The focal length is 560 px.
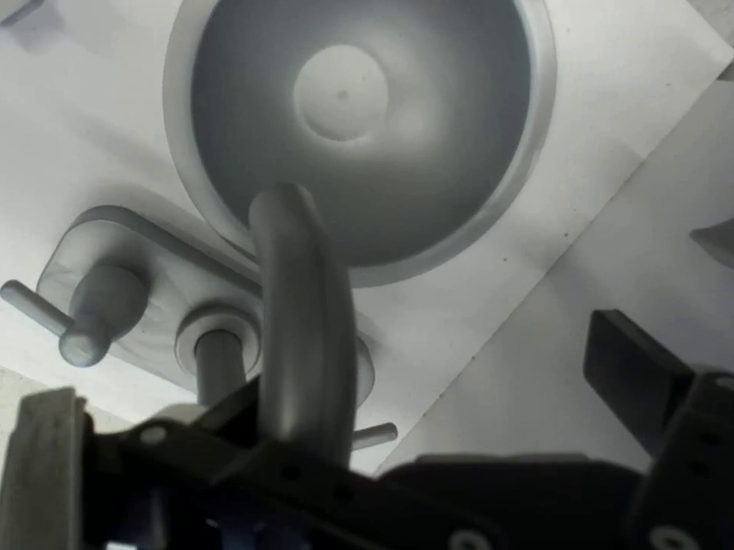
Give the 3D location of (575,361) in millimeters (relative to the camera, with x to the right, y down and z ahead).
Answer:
(88, 37, 242)

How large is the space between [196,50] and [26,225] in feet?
0.37

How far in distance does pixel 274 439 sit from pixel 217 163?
17.4 centimetres

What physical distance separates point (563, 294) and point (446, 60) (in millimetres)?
123

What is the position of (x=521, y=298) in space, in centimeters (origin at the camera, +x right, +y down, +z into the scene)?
(8.1, 1.2, 30.1)

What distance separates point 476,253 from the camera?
0.945 ft

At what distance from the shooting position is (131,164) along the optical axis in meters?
0.24

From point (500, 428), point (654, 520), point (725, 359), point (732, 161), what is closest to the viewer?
point (654, 520)

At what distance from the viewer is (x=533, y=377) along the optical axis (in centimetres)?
26.0

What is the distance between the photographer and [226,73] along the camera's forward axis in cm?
23.4

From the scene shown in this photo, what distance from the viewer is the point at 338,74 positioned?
255mm

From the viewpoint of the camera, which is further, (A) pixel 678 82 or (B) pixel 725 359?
(A) pixel 678 82

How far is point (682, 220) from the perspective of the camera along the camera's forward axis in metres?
0.23

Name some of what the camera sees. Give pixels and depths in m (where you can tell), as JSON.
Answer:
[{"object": "knob", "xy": [108, 305], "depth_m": 0.218}, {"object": "sink basin", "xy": [542, 107], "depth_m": 0.256}, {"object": "tap", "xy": [305, 328]}]

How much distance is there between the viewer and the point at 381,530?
0.08 meters

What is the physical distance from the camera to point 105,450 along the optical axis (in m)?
0.10

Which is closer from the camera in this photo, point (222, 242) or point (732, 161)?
point (732, 161)

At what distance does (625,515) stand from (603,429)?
137 millimetres
